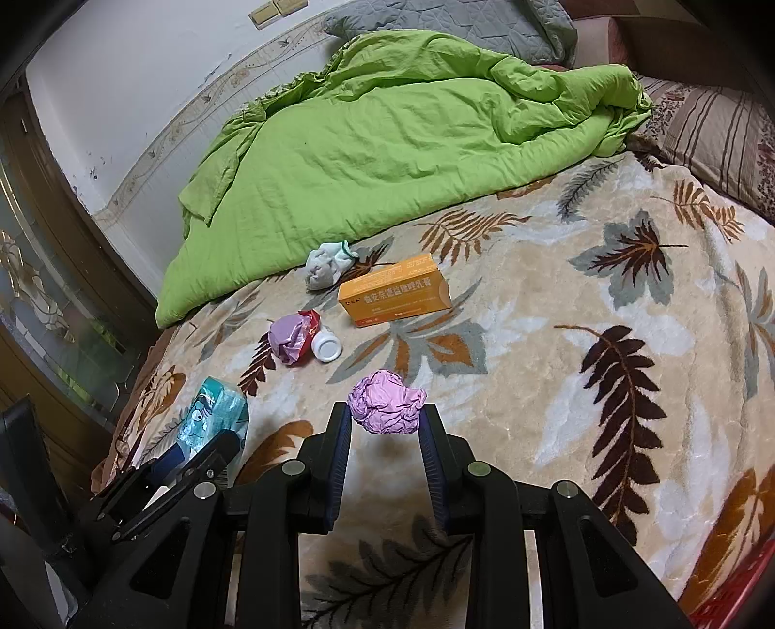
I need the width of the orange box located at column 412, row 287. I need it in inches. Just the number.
2.0
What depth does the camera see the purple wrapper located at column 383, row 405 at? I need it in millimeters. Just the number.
119
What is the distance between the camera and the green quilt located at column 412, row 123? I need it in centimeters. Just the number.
47.1
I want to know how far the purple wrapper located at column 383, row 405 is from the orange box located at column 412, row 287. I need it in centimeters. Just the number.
17.1
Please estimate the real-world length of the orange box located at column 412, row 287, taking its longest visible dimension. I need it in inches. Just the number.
4.1
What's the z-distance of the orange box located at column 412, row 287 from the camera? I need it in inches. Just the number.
10.7
